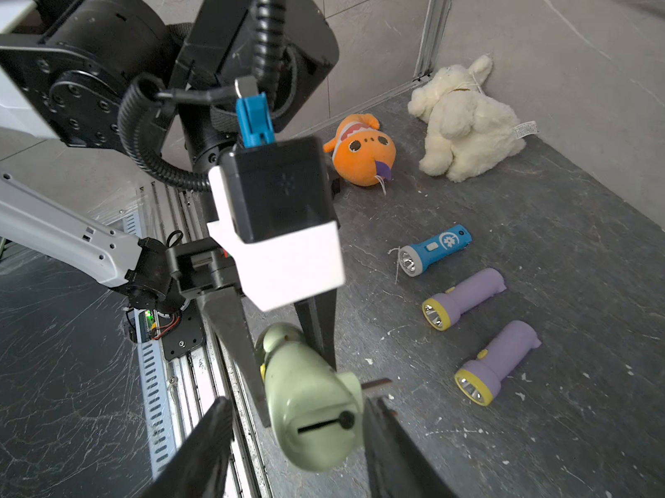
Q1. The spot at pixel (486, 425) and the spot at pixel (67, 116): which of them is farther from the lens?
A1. The spot at pixel (486, 425).

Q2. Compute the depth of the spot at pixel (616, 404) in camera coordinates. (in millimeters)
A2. 398 millimeters.

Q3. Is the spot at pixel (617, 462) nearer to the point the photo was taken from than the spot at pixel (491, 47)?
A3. Yes.

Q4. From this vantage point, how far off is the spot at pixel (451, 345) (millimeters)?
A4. 438 millimeters.

